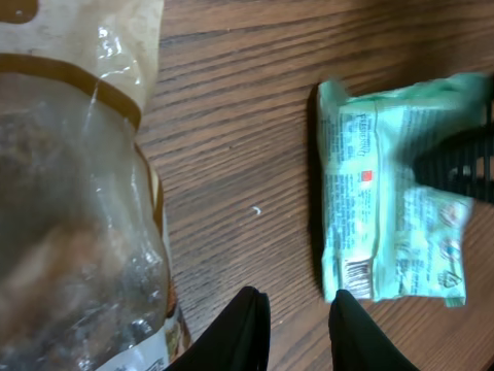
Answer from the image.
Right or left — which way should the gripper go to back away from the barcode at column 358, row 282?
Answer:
Left.
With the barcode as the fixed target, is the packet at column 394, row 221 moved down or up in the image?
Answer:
Down.
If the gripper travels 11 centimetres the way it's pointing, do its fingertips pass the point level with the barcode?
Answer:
Yep.
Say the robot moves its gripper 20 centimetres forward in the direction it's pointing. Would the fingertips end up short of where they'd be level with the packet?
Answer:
Nope.
